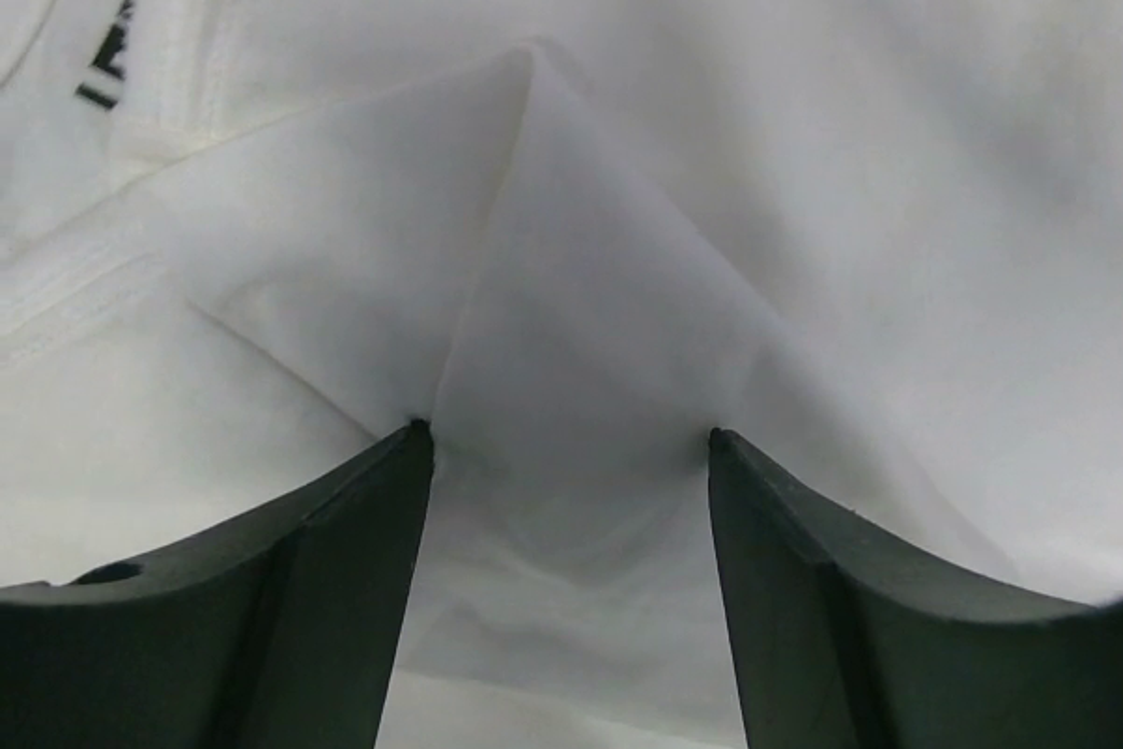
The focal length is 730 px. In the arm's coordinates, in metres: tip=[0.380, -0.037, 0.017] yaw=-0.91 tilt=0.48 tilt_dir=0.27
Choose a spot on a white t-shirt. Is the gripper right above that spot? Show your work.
White t-shirt: pixel (583, 183)
Spot straight below the gripper: (566, 442)
Offset right in the image ≈ 0.004 m
Offset up in the image ≈ 0.053 m
Image right, in the arm's axes = (cos(yaw), sin(yaw)) = (cos(-0.91), sin(-0.91)) = (0.614, -0.790)
Image up, in the arm's axes = (-sin(yaw), cos(yaw)) = (0.790, 0.614)
Move = offset right × image right + offset up × image up = 0.004 × (0.614, -0.790) + 0.053 × (0.790, 0.614) = (0.044, 0.029) m
New position = tip + move = (0.380, -0.037) + (0.044, 0.029) = (0.424, -0.008) m
Distance to move = √(0.044² + 0.029²) = 0.053 m
Lined up (within 0.02 m)? 0.053 ≥ 0.02, so no
